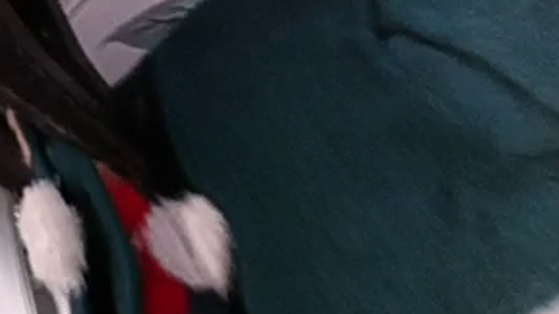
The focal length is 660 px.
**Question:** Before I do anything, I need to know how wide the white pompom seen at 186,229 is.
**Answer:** About 1.5cm.

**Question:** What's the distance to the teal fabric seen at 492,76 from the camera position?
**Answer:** About 9.8cm.

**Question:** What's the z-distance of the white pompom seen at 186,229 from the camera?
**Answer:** About 11.5cm.

